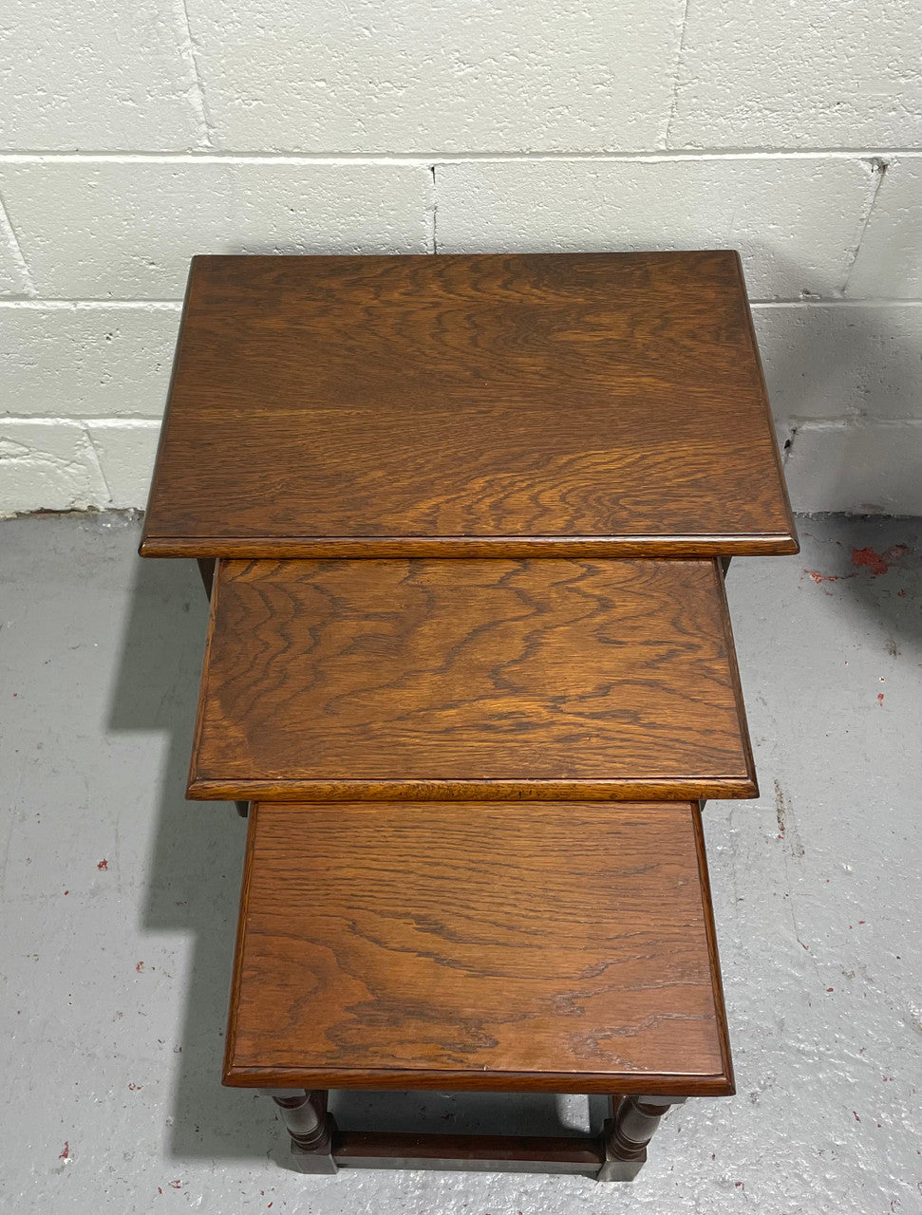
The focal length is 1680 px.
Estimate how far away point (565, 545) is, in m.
1.463
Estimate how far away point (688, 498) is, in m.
1.486
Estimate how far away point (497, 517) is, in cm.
147.7
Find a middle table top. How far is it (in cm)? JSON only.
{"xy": [470, 681], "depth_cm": 143.6}
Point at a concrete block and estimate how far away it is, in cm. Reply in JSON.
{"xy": [666, 213], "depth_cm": 169.1}
